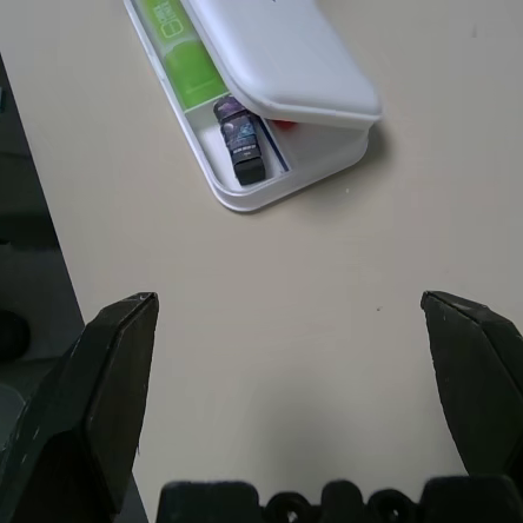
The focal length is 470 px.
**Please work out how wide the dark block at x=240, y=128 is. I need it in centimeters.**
1.7 centimeters

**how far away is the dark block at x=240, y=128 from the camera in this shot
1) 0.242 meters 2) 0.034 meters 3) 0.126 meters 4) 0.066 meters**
1

